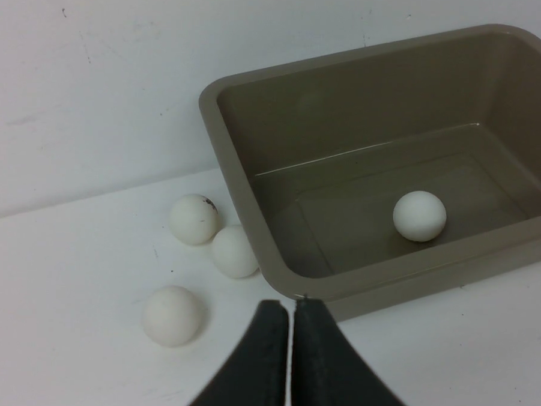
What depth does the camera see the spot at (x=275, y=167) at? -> About 0.492 m
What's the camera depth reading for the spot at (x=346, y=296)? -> About 0.311 m
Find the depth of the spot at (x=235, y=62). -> About 0.438 m
